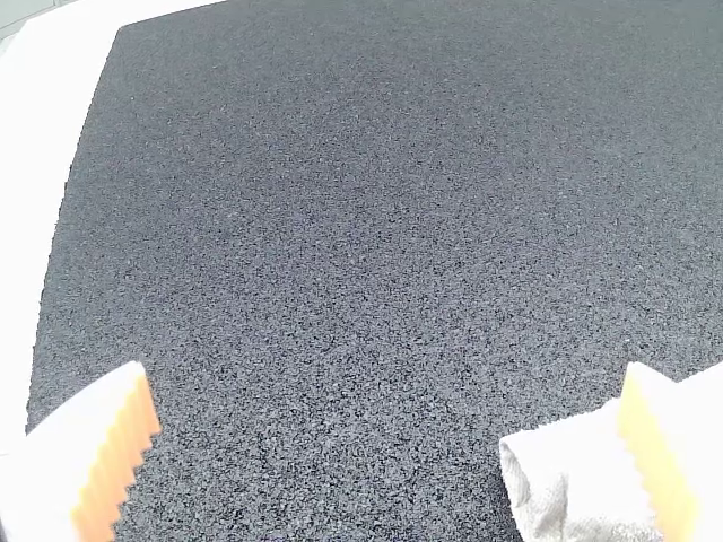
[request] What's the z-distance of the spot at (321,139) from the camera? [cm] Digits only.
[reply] 42.7
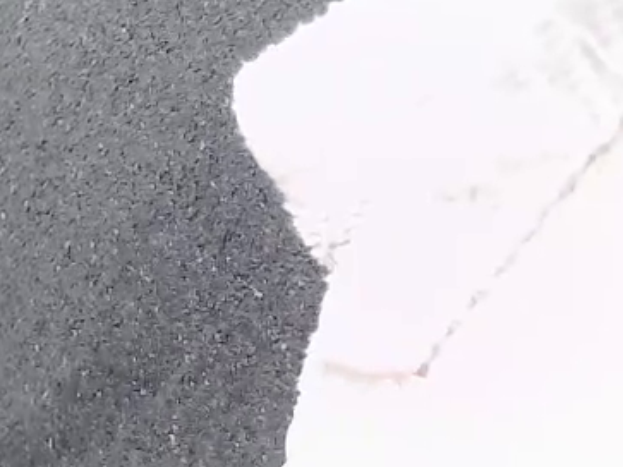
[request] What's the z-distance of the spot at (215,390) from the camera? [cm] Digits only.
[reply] 17.9
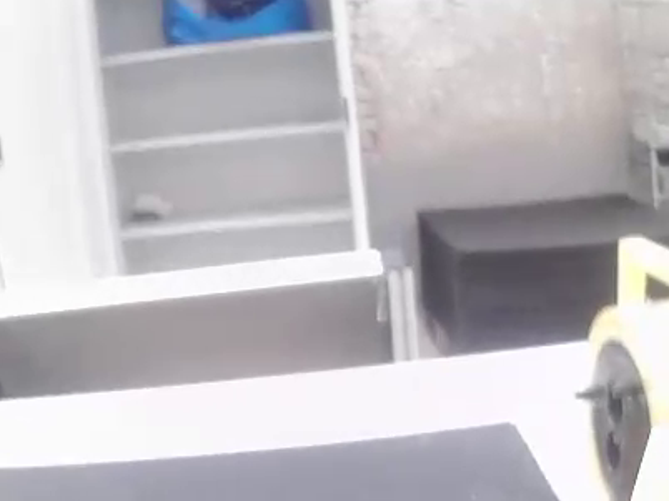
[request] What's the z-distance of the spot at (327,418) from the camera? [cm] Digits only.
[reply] 101.1
